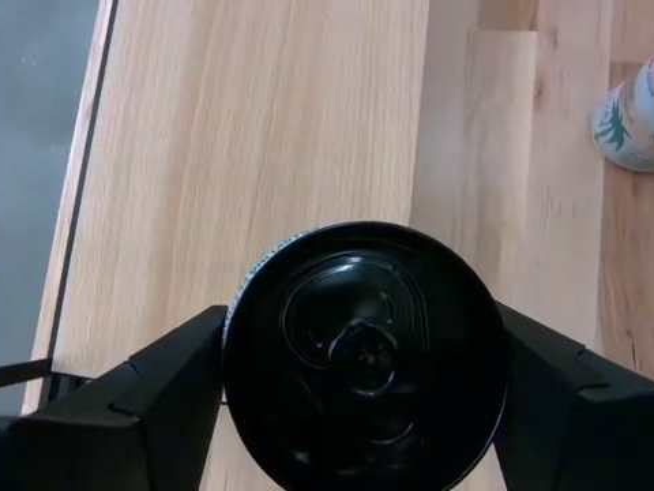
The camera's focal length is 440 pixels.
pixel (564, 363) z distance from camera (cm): 7.3
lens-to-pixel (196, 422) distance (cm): 8.0
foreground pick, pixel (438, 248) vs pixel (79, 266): pixel (438, 248)
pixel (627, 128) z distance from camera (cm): 25.8
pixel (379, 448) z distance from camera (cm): 8.7
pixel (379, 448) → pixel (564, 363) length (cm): 3.7
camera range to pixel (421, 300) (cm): 9.1
